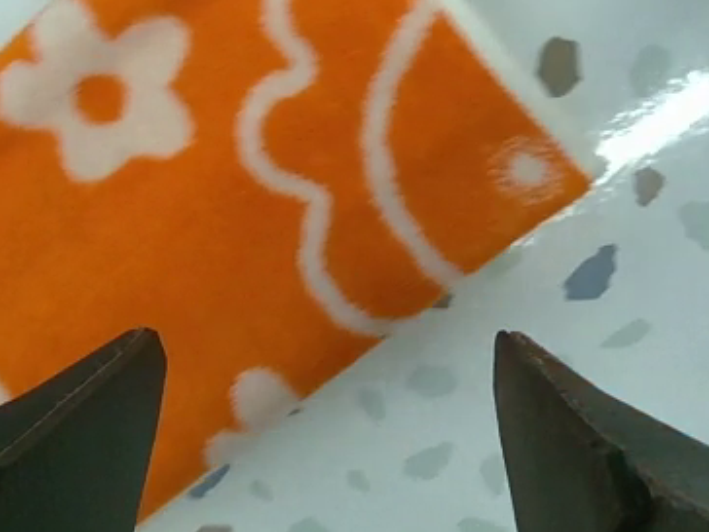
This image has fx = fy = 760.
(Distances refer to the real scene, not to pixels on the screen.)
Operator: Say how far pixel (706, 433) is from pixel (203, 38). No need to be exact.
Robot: 19 cm.
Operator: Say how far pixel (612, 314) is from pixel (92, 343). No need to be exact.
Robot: 15 cm.
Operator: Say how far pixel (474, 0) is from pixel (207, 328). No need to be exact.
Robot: 12 cm.
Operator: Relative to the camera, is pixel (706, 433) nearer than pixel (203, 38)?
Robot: Nope.
